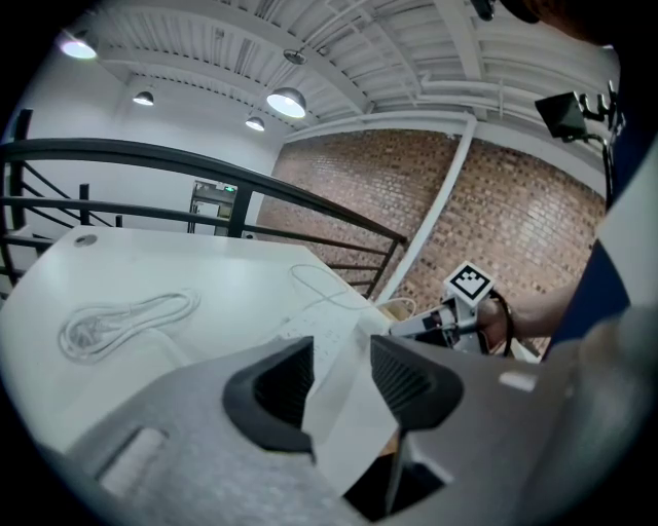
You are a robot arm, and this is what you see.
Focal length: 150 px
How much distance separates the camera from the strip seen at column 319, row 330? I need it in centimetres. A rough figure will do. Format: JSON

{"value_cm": 27}

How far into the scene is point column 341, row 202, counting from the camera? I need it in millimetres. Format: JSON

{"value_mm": 2410}

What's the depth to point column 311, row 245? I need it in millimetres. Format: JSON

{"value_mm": 2860}

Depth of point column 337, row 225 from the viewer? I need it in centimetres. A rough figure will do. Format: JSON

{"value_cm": 242}

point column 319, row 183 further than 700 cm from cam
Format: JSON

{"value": false}

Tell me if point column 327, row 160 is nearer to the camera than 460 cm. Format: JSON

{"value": true}

